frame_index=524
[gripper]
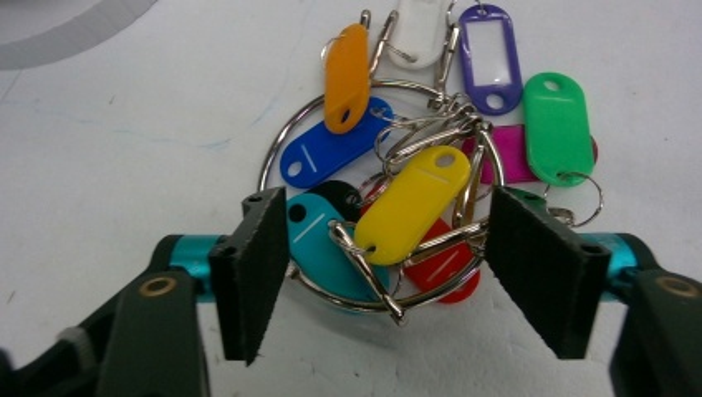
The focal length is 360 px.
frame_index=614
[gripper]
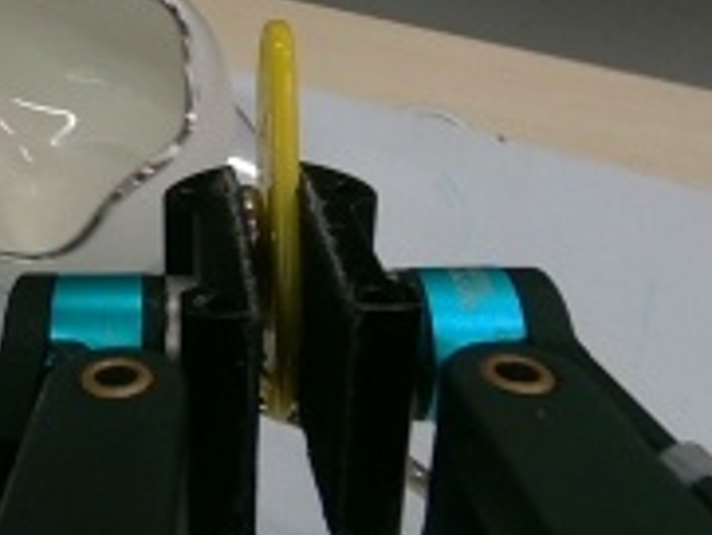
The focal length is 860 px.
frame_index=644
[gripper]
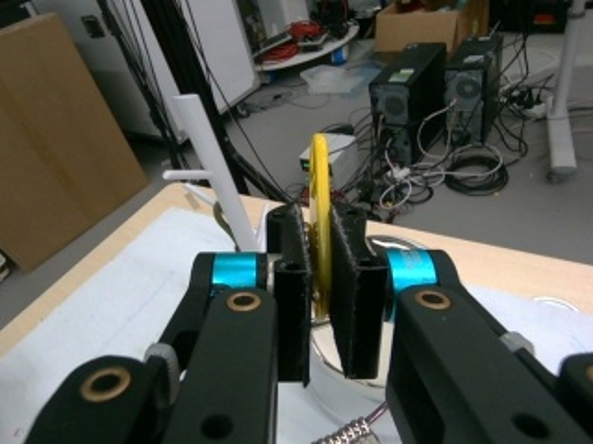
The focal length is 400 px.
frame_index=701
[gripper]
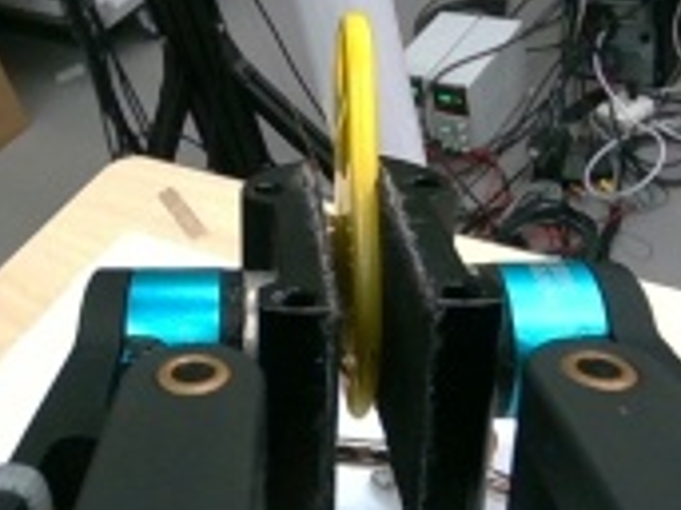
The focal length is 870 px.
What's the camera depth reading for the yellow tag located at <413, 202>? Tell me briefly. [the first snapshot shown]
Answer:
Roughly 113mm.
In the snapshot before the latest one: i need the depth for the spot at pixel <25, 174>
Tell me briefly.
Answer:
1612mm from the camera.
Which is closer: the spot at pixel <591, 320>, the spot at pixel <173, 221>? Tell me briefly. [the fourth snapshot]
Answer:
Closer: the spot at pixel <591, 320>
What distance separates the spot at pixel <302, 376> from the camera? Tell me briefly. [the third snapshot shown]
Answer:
I'd say 82mm.
